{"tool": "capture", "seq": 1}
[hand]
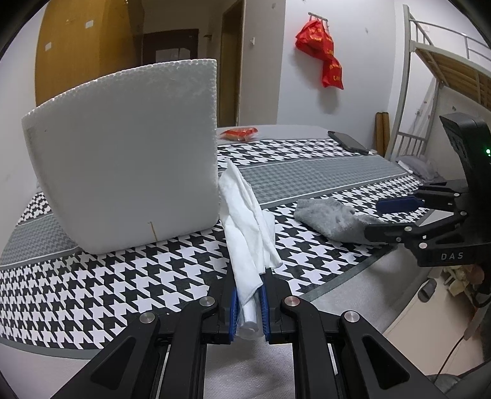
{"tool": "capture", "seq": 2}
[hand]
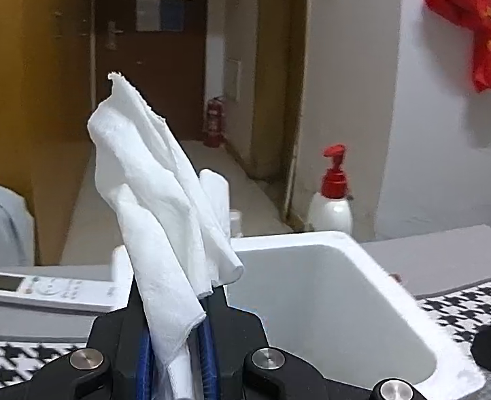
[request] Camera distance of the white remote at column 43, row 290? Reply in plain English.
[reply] The white remote at column 43, row 290 is at a depth of 44.3 cm.
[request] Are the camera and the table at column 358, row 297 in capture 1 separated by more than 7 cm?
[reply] yes
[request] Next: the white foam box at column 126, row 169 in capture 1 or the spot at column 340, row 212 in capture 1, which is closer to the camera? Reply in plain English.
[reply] Of the white foam box at column 126, row 169 in capture 1 and the spot at column 340, row 212 in capture 1, the lower depth value goes to the white foam box at column 126, row 169 in capture 1.
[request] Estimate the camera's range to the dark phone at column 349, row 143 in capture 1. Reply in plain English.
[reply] From the lens, the dark phone at column 349, row 143 in capture 1 is about 48.7 cm away.
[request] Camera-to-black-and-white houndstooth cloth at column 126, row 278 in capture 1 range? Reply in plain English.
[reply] The range from the camera to the black-and-white houndstooth cloth at column 126, row 278 in capture 1 is 14.5 cm.
